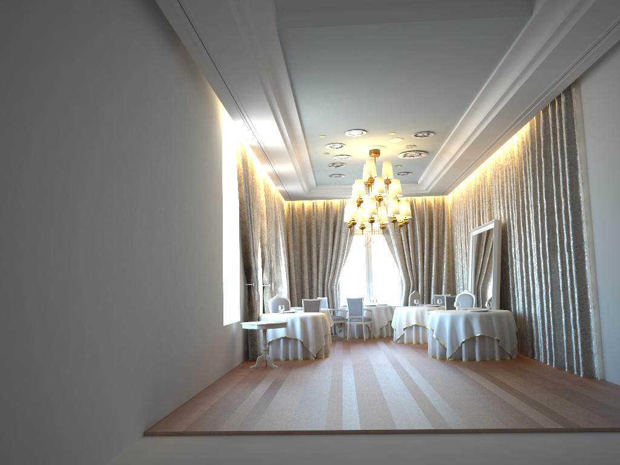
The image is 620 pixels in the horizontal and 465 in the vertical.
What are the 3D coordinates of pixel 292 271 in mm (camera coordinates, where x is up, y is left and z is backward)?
(-1182, 522, -16246)

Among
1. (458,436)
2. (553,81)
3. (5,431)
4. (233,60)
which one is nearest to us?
(5,431)

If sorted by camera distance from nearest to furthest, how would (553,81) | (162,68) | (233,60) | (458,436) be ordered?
1. (458,436)
2. (162,68)
3. (233,60)
4. (553,81)

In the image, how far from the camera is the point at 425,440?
4.68 meters

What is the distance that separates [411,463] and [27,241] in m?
3.12

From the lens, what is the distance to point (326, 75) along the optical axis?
7.64 metres

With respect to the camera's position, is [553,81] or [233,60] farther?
[553,81]

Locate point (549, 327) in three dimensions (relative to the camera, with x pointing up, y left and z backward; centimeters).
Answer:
(-155, -389, -871)

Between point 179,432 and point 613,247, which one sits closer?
point 179,432

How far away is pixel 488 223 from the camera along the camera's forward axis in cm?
1127

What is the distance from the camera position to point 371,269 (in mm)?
16602

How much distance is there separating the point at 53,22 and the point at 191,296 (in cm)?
384

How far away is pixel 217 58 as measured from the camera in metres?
6.39

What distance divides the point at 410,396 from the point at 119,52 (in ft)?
16.0

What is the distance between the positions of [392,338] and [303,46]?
30.5 ft

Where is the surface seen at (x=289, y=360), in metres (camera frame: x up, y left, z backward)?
(-2.40, 0.39, -10.05)

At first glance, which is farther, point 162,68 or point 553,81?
point 553,81

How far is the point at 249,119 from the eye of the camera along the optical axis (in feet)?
28.4

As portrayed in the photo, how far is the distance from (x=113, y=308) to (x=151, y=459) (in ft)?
4.13

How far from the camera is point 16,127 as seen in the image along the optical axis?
320 centimetres

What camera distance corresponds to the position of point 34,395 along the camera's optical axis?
330 cm

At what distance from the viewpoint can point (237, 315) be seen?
992 cm

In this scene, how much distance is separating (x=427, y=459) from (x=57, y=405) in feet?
8.94
